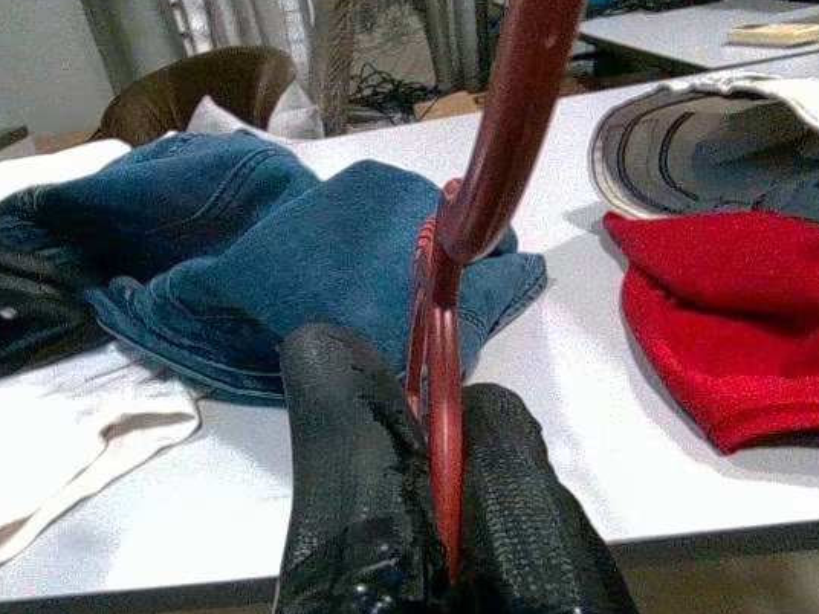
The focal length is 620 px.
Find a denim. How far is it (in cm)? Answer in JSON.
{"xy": [271, 237], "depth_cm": 27.1}
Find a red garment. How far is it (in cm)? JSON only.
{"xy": [746, 304], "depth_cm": 30.1}
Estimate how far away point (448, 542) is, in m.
0.066
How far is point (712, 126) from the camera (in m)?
0.408
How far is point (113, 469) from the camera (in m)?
0.296
